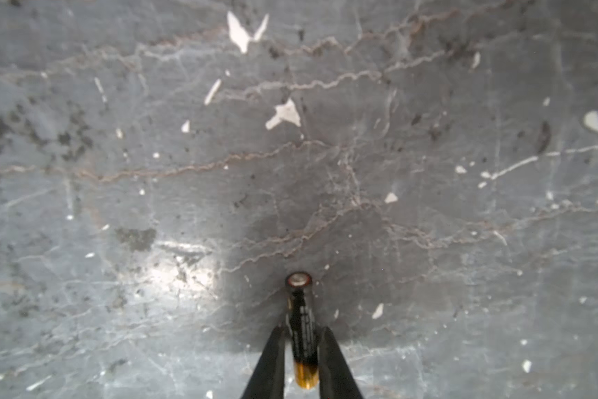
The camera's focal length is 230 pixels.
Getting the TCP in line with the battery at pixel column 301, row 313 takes 0.0 cm to the right and 1.4 cm up.
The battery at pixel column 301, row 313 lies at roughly 8.7 cm from the camera.
